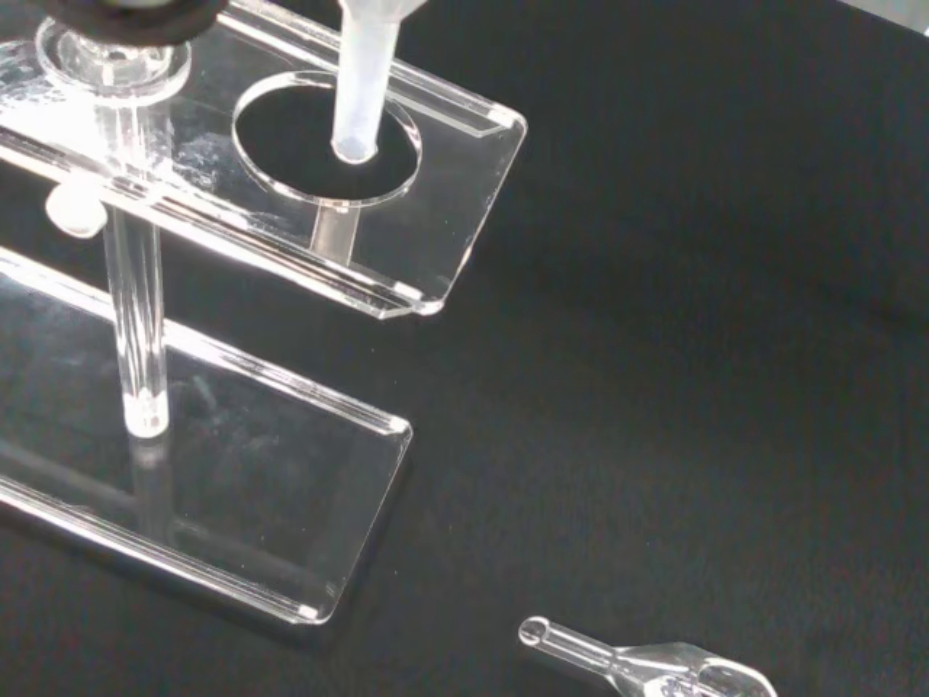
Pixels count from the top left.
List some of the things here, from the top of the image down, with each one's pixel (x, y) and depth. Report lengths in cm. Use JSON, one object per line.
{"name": "clear glass tube", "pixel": [132, 244], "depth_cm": 27.1}
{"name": "clear acrylic rack", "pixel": [131, 430], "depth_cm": 35.6}

